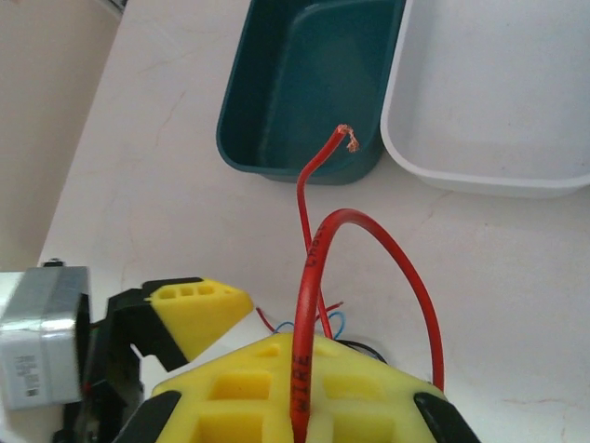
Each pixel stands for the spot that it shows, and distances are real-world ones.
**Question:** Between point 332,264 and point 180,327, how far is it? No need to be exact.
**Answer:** 6 in.

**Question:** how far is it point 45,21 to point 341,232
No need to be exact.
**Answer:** 24 in.

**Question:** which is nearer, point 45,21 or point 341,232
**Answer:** Point 341,232.

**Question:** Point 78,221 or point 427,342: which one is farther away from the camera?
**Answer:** Point 78,221.

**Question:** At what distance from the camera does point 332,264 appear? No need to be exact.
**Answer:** 14 in.

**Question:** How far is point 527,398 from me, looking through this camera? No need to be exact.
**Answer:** 10 in.

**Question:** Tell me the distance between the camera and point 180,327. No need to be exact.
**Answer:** 9 in.

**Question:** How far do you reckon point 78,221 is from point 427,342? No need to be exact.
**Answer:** 20 in.

